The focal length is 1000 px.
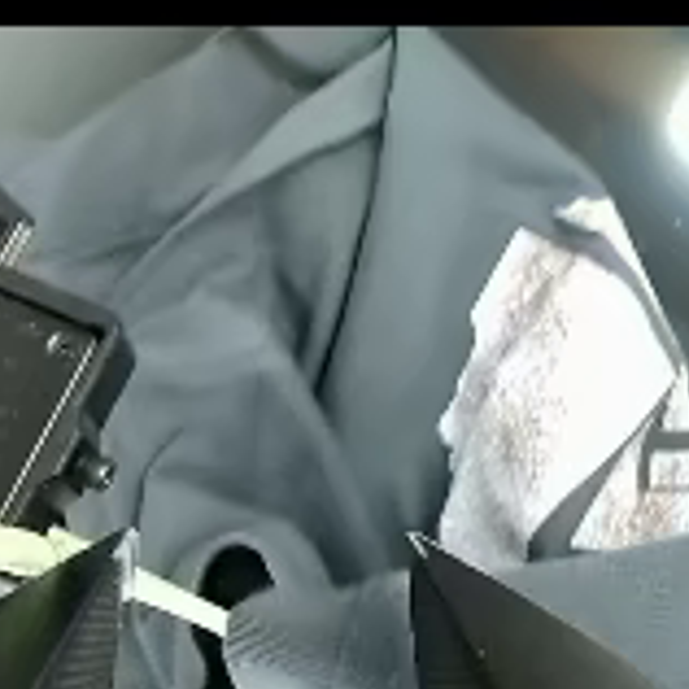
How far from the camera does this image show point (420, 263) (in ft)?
1.284

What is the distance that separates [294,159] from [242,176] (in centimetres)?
2.2

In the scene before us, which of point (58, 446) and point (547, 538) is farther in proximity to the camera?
point (547, 538)

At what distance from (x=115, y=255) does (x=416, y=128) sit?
0.137 meters

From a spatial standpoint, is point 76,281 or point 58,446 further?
point 76,281

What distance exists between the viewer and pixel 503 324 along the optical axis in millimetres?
391

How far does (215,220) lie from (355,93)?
7.3 centimetres

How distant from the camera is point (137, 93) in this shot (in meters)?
0.439

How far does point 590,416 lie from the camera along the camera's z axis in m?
0.371

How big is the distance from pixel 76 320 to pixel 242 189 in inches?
6.57

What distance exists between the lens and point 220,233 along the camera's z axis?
0.412m

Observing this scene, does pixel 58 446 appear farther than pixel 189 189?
No

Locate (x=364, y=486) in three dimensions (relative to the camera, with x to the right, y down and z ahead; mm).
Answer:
(8, 56, 394)

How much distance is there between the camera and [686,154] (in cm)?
38.7

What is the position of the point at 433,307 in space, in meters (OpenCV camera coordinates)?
(0.034, -0.014, 0.391)

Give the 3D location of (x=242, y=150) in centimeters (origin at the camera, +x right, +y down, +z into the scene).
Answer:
(-4.3, -8.0, 42.4)

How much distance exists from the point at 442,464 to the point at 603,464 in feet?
0.199

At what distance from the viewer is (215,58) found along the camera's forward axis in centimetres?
43.7

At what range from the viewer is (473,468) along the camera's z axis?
38.4cm

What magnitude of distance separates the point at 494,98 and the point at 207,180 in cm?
12.0

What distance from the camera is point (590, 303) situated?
1.246 ft
